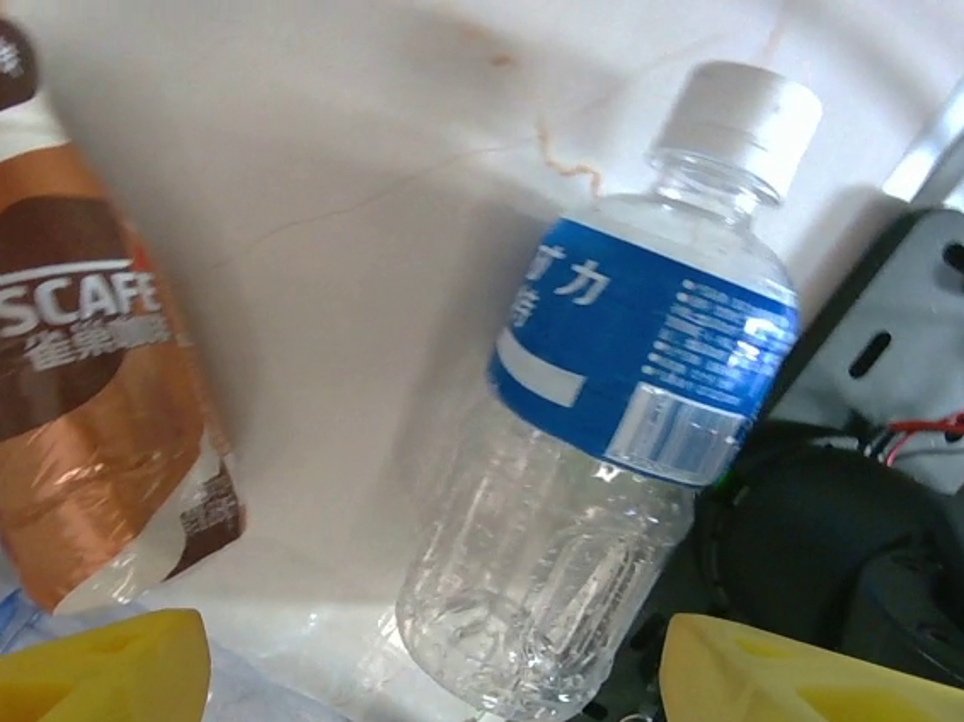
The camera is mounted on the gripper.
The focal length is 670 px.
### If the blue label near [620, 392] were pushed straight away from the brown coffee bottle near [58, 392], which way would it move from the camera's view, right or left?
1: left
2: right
2: right

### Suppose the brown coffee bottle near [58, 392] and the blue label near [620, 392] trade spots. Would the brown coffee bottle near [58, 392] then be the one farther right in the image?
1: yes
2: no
1: yes

